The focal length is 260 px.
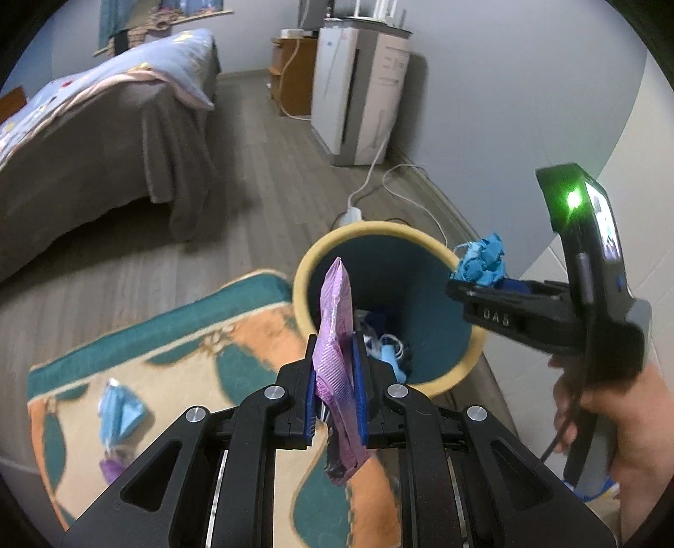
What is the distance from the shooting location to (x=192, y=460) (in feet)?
0.140

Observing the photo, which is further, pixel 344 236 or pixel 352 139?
pixel 352 139

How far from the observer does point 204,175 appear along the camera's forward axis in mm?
668

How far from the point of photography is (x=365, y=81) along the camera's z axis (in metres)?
0.679

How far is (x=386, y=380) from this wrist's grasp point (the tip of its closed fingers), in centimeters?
4.9

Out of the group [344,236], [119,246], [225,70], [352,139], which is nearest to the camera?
[344,236]

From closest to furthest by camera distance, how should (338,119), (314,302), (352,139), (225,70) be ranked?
(314,302), (338,119), (352,139), (225,70)

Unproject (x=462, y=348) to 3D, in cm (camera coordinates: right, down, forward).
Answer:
(15.9, 8.9, 29.6)

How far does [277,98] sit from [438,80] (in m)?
0.969

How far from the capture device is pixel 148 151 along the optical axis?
421 millimetres

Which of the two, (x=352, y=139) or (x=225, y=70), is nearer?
(x=352, y=139)

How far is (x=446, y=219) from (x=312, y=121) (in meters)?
0.767

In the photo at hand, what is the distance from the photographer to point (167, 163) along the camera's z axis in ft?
1.582

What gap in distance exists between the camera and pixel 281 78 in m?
1.055

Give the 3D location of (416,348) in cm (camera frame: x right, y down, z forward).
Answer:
(14.9, 13.3, 46.5)

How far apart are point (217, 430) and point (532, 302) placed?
0.151m

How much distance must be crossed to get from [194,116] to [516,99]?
871mm

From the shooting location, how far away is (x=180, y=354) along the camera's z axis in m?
0.249

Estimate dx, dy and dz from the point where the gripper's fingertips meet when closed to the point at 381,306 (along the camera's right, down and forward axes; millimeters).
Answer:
(86, 22, 382)

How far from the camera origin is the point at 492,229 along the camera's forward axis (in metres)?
0.634

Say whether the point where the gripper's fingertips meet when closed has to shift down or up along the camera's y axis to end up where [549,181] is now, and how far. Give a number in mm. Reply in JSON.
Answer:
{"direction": "up", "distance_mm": 85}

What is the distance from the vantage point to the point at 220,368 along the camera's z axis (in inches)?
9.87

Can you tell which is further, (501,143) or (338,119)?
(338,119)

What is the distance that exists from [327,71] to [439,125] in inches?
18.18

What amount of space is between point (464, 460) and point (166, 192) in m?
0.701

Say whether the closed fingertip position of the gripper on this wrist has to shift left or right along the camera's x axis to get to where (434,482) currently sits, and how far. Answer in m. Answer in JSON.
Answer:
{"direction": "right", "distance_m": 0.021}

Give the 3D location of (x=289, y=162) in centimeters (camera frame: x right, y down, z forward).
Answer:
(-18.9, -45.0, 92.8)
